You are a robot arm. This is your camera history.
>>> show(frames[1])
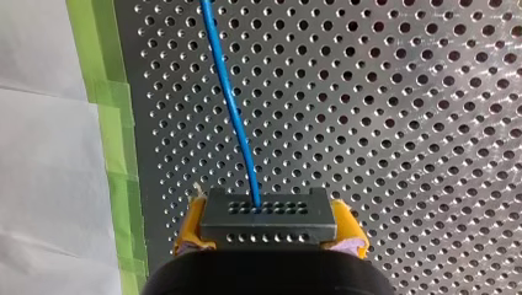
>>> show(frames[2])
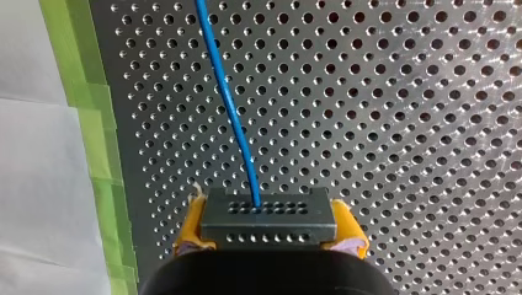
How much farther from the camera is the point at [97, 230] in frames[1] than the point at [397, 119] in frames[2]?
16.0 cm.
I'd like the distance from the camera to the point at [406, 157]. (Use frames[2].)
33.4 cm.
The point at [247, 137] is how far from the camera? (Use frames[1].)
36.7 cm.
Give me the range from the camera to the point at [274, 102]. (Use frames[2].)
34.0 cm.
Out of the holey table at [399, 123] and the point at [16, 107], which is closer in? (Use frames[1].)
The holey table at [399, 123].
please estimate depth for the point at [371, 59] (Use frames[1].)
30.9 cm.
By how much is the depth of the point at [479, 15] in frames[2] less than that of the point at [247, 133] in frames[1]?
9.0 cm.
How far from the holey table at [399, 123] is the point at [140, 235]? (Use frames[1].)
32.9 cm.
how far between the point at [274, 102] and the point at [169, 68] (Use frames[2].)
10.2 cm.
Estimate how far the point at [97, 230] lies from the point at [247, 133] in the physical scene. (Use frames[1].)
26.0 cm.
